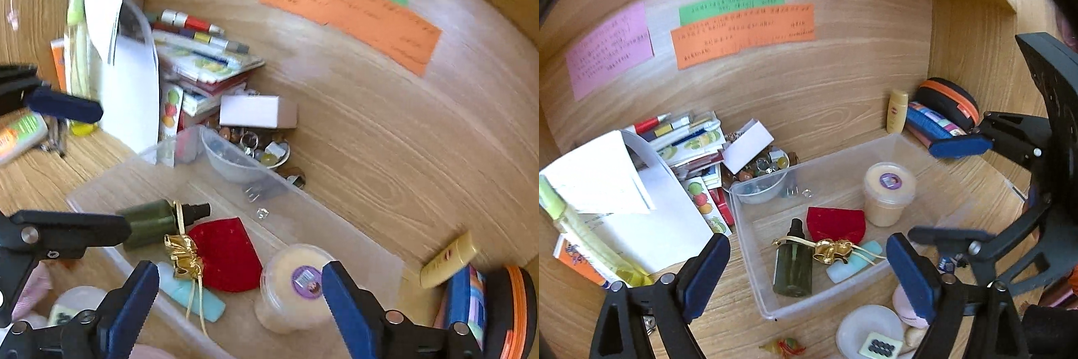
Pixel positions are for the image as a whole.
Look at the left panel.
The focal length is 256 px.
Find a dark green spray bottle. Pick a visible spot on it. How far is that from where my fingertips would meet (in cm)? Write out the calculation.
Where the fingertips would meet: pixel (241, 270), depth ≈ 12.9 cm
Dark green spray bottle: pixel (156, 220), depth ≈ 22.3 cm
Ahead = object depth - fingertip depth = 22.3 - 12.9 = 9.4 cm
Right of the fingertips ≈ -7.6 cm
Down from the fingertips ≈ -1.7 cm
Total distance = √(ahead² + right² + down²) = √(9.4² + (-7.6)² + (-1.7)²) = 12.2 cm
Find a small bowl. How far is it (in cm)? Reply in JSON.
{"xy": [232, 164], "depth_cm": 27.3}
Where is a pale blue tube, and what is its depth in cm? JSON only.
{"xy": [197, 297], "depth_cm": 20.5}
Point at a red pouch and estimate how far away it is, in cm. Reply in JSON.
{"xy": [228, 255], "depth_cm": 23.7}
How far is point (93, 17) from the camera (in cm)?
19.3
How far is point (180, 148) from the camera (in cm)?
26.5
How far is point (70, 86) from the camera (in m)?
0.265
